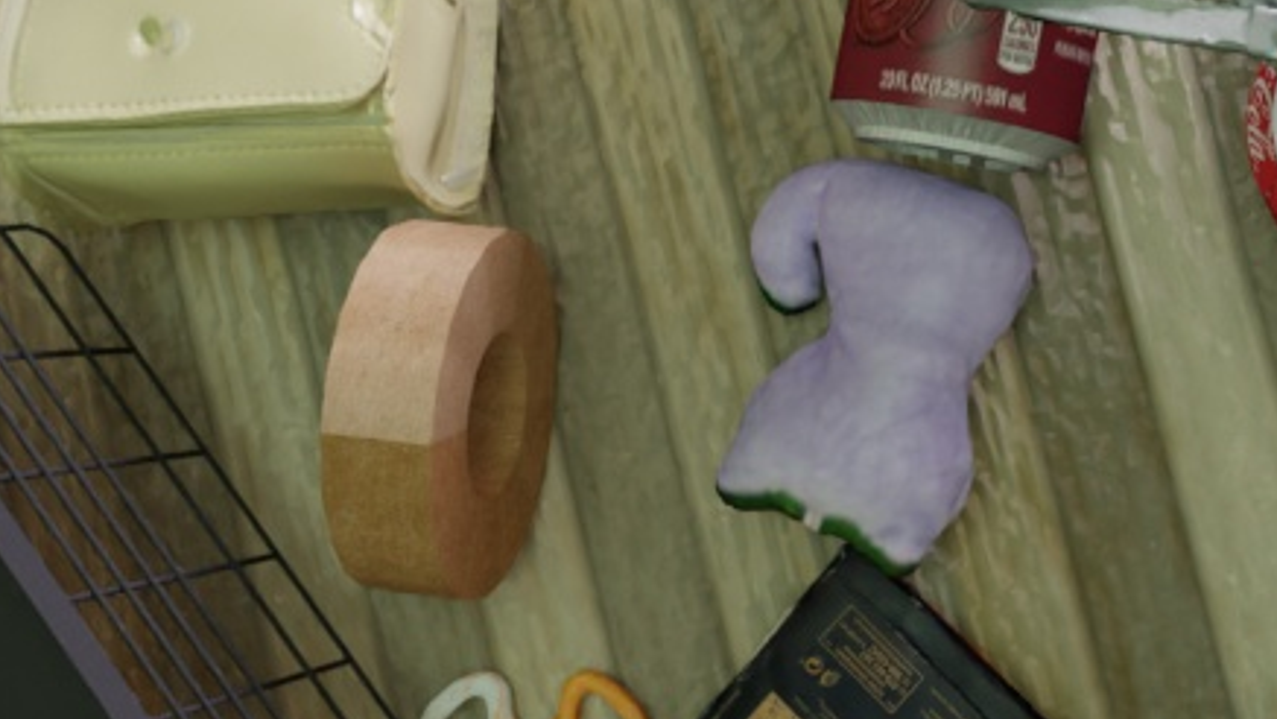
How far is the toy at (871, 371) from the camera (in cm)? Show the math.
Opposite edges: (916, 170), (810, 530)
Real span ≈ 9.6 cm
Span in the image = √((916 − 810)² + (530 − 170)²) = 375 px
Focal length ≈ 2680 px
Distance = focal length × real span / span in the image = 2680 × 9.6 / 375 = 68.6 cm
